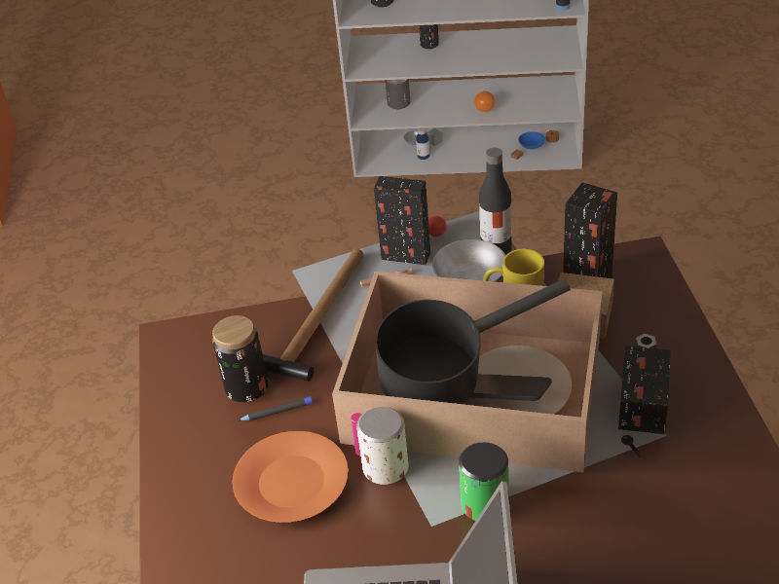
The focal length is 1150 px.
Pixel (342, 326) is how far from the camera? Round it. Write numbers in words. two hundred twelve centimetres
How far is the bottle at (496, 203) from where the picture was taken? Round it. Write numbers in words. two hundred fourteen centimetres
Which is closer: the nut at (646, 340), pixel (37, 90)? the nut at (646, 340)
